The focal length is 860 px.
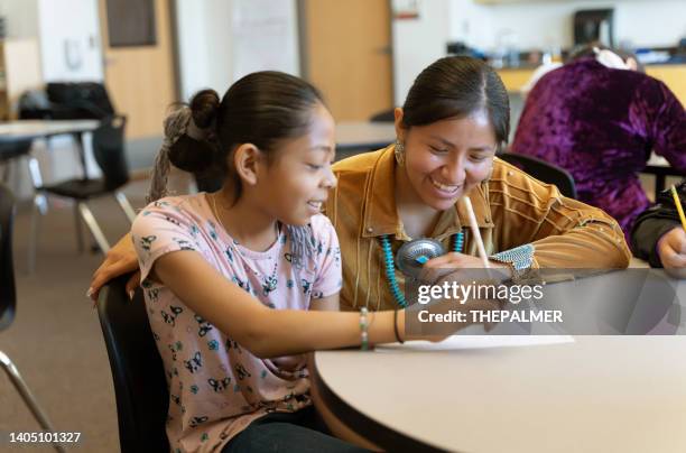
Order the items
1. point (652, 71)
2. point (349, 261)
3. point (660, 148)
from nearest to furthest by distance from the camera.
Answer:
1. point (349, 261)
2. point (660, 148)
3. point (652, 71)

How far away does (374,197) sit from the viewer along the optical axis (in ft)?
4.93

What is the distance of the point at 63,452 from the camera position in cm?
210

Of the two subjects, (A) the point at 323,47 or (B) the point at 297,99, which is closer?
(B) the point at 297,99

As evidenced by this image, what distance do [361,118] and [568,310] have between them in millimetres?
6684

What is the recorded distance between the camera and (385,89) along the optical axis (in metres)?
7.54

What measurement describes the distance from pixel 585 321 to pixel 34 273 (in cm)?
406

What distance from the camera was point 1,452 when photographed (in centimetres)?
237

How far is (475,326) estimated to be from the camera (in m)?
1.03

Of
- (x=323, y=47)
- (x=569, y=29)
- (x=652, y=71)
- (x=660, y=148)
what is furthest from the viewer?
(x=323, y=47)

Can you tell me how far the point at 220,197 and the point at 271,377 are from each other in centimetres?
29

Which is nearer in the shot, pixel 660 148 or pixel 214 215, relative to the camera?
pixel 214 215

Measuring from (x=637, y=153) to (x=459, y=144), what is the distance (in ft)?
4.29

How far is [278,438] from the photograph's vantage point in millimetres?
1169

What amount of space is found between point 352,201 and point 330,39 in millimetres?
6501

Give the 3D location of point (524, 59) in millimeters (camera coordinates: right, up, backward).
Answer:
(1393, 1281, -6617)

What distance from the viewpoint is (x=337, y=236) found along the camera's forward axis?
1.50 m

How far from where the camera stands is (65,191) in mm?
4629

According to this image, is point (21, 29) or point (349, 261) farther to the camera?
point (21, 29)

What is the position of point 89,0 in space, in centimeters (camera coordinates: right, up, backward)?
(-224, 200, -760)

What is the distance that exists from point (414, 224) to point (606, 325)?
0.50m

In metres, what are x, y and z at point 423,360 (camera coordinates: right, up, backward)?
(0.09, -0.15, -0.97)

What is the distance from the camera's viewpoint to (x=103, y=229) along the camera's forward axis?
568 centimetres
